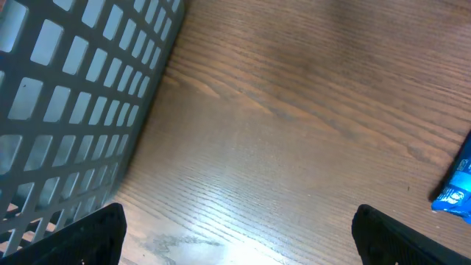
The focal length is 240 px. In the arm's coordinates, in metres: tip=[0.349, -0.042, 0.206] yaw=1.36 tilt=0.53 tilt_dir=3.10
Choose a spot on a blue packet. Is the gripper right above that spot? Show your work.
Blue packet: at (452, 202)
Where the gripper would land: (253, 169)
Offset right in the image ≈ 0.223 m
Offset up in the image ≈ -0.031 m
Image right, in the arm's axes = (cos(yaw), sin(yaw)) = (cos(1.36), sin(1.36)) = (0.209, 0.978)
Image up, in the arm's axes = (-sin(yaw), cos(yaw)) = (-0.978, 0.209)
Move = offset right × image right + offset up × image up = 0.223 × (0.209, 0.978) + (-0.031) × (-0.978, 0.209) = (0.077, 0.212) m
Target = tip + move = (0.349, -0.042) + (0.077, 0.212) = (0.426, 0.170) m
Distance to move = √(0.077² + 0.212²) = 0.226 m
Lined up (within 0.02 m)? 0.226 ≥ 0.02, so no
